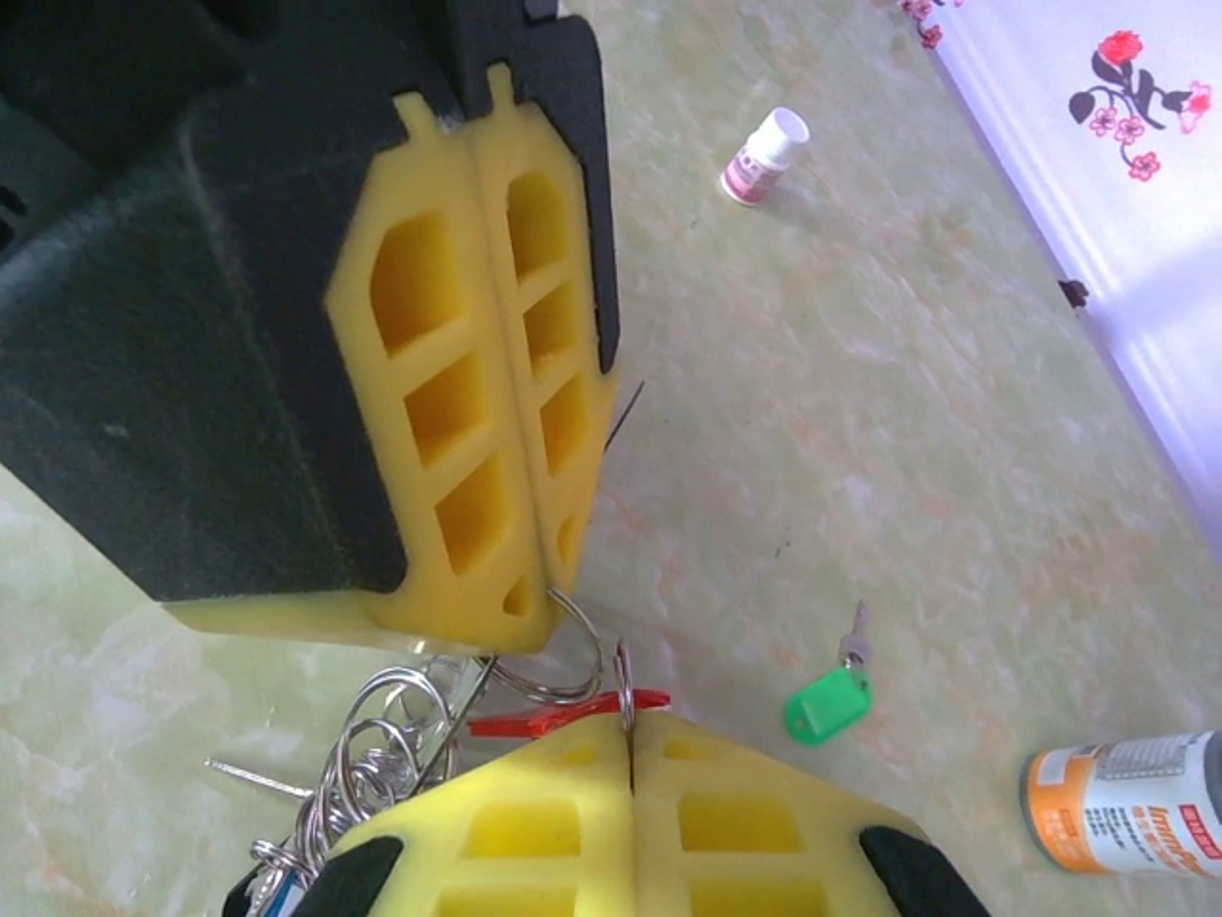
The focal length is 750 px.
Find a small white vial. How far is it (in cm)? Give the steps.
Pixel: (770, 151)
Edges: (731, 197), (797, 116)
Apparent size = sqrt((797 - 731)^2 + (197 - 116)^2) = 104 px
Actual size ≈ 5.6 cm
Distance from the camera = focal length * actual size / apparent size = 750 * 5.6 / 104 = 40.4 cm
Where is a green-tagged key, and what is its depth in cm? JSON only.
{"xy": [825, 707], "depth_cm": 31.4}
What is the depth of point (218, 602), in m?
0.07
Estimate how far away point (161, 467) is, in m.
0.06
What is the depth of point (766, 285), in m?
0.42
